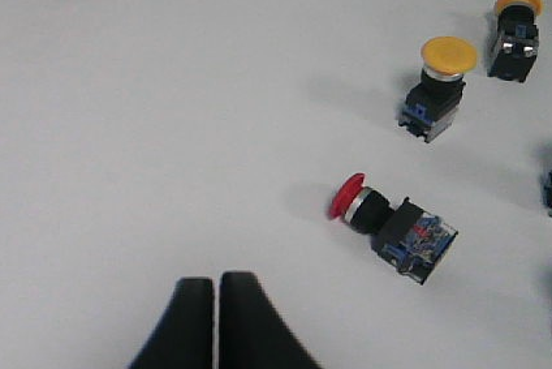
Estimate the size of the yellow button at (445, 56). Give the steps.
Physical span ~ 3.8 cm
Edges: (422, 56), (475, 56)
Apparent span = 475 - 422 = 53 px
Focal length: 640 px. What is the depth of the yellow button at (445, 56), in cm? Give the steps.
Depth = focal length * physical span / apparent span = 640 * 3.8 / 53 = 45.9 cm
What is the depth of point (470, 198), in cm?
46.7
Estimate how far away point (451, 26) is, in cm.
59.7
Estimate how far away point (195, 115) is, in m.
0.521
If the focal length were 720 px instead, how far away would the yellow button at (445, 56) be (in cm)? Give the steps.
Depth = focal length * physical span / apparent span = 720 * 3.8 / 53 = 51.6 cm
